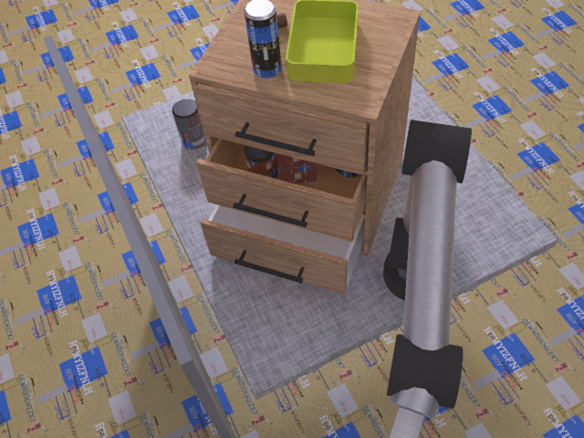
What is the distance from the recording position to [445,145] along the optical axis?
1.139 meters

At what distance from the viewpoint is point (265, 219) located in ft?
4.910

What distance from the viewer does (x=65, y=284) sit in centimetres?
241.5

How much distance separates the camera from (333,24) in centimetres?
121.6

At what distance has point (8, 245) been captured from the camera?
253.2cm

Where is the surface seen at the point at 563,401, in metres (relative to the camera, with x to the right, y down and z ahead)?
(0.889, 0.600, 2.027)

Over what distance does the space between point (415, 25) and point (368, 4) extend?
0.353ft

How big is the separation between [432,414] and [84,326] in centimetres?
159.8

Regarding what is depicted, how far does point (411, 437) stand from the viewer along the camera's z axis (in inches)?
40.95

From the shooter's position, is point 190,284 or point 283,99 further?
point 190,284

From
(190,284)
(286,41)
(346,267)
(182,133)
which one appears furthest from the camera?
(190,284)

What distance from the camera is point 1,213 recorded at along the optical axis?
262.7 centimetres

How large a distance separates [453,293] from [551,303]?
41.18 inches

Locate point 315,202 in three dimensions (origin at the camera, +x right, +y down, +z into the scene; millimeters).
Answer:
(44, -32, 1208)

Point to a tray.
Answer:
(322, 41)

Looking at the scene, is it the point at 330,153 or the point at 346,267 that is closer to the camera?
the point at 330,153

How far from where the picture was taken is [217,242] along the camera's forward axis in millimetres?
1388

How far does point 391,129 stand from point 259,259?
1.308ft

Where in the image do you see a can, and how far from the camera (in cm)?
[189, 123], 157.3 cm
